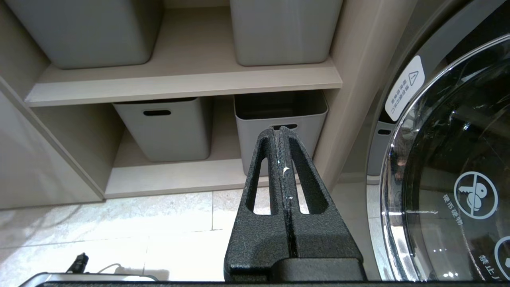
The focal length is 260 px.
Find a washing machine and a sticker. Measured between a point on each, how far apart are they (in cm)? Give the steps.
Washing machine: at (438, 158), depth ≈ 36.7 cm
Sticker: at (409, 82), depth ≈ 34.0 cm
Gap across the image ≈ 11.8 cm
Depth gap = 36.7 - 34.0 = 2.7 cm
Total distance = √(gap across the image² + depth gap²) = √(11.8² + 2.7²) = 12.1 cm
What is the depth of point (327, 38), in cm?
56.3
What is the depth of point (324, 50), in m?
0.587
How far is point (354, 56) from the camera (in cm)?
50.6
